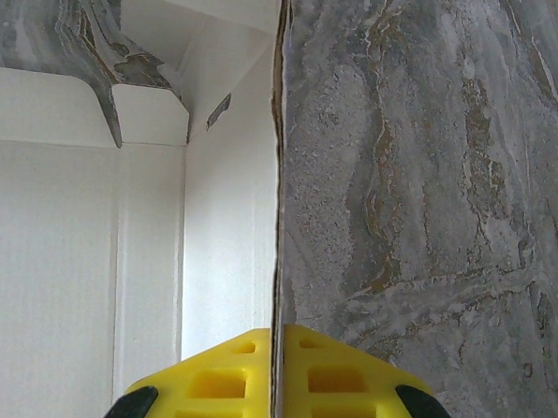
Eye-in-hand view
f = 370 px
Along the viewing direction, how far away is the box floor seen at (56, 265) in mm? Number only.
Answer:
198
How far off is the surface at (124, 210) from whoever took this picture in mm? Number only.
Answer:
209
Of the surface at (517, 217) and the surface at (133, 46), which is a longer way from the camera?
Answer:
surface at (517, 217)
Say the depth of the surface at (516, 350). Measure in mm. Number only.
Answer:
321
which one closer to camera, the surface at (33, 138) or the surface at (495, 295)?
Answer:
surface at (33, 138)
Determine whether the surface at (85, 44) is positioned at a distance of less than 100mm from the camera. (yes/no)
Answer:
No
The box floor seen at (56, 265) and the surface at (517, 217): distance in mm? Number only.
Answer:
353
